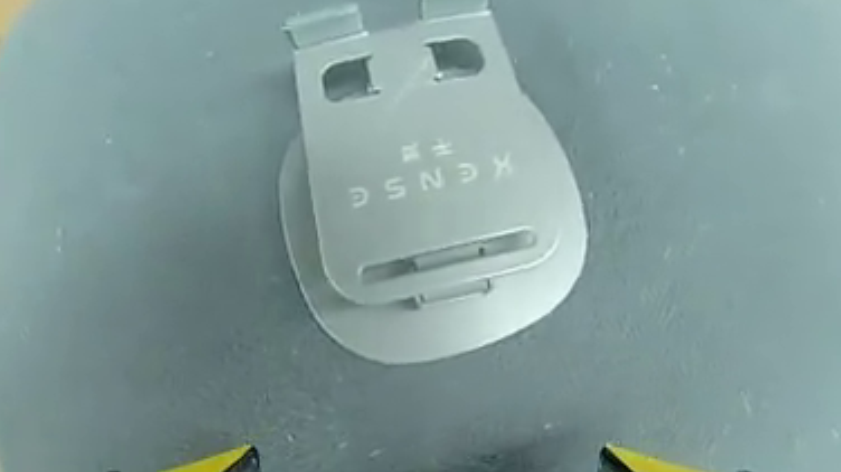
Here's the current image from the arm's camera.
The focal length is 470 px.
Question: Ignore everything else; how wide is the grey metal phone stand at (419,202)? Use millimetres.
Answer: About 87 millimetres across.

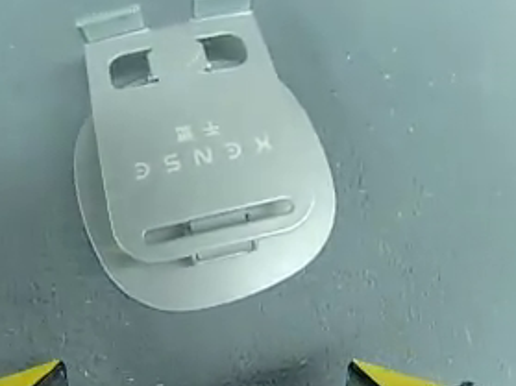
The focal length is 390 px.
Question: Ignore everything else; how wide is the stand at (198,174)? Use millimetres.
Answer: About 86 millimetres across.

